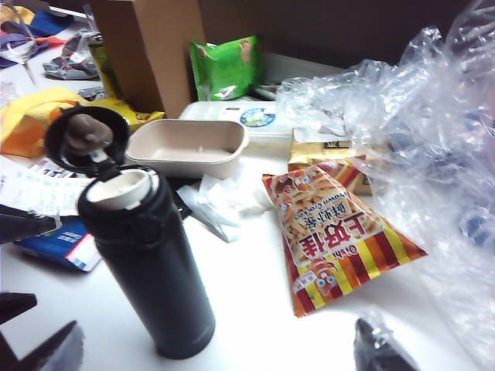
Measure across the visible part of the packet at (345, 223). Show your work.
Physical size ~ 14.4 cm
Endpoints: (330, 162), (360, 284)
Size in pixels = sqrt((360 - 330)**2 + (284 - 162)**2) = 126 px
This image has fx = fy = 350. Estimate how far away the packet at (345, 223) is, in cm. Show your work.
Depth = focal length * physical size / size in pixels = 350 * 14.4 / 126 = 40.0 cm
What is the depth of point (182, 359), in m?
0.352
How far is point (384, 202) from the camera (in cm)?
36.9
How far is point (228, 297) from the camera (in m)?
0.399
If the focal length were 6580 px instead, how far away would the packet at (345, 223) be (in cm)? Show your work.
Depth = focal length * physical size / size in pixels = 6580 * 14.4 / 126 = 752.0 cm
